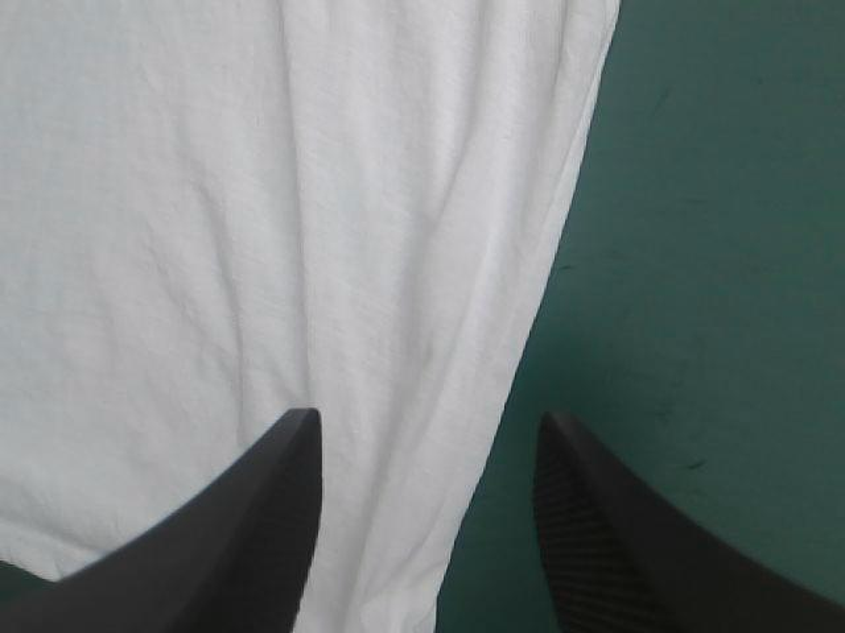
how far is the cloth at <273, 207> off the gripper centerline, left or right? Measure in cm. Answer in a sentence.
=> The side offset from the fingertips to the cloth at <273, 207> works out to 6.8 centimetres left.
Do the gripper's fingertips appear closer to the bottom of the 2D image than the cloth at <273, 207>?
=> Yes.
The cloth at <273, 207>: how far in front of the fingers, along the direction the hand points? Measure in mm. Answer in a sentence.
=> The remaining forward travel before the fingers are even with the cloth at <273, 207> is 183 millimetres.
